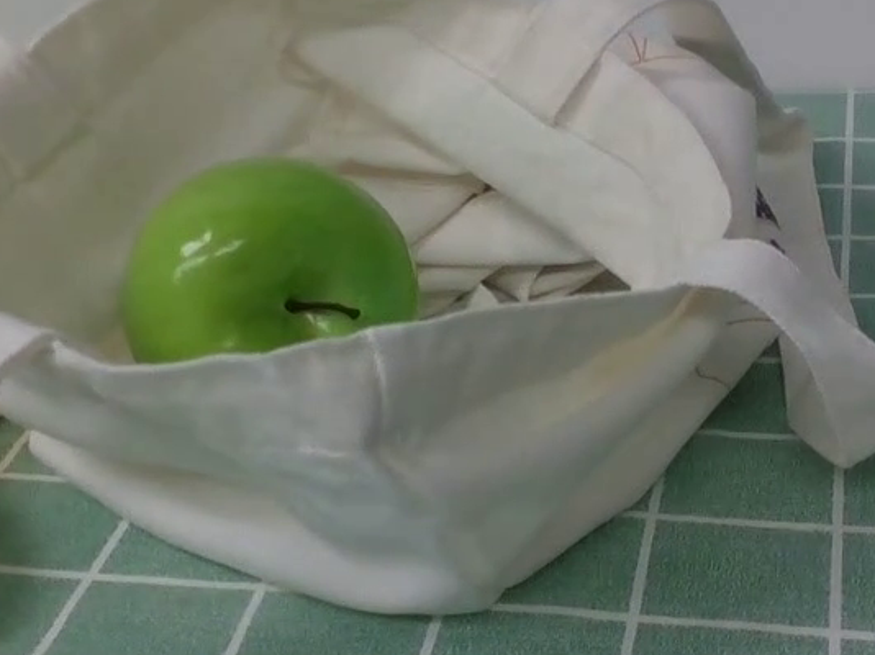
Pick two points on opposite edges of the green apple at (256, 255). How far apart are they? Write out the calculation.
Actual size ≈ 7.4 cm
Edge pixels: (123, 285), (395, 225)
Size in pixels = √((395 − 123)² + (285 − 225)²) = 279 px
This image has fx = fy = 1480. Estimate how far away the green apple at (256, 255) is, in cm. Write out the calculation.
Depth = focal length × actual size ÷ size in pixels = 1480 × 7.4 ÷ 279 = 39.3 cm
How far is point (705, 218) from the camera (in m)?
0.401
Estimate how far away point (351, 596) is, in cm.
36.4
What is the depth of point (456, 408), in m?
0.320
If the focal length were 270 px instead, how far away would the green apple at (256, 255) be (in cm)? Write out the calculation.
Depth = focal length × actual size ÷ size in pixels = 270 × 7.4 ÷ 279 = 7.2 cm
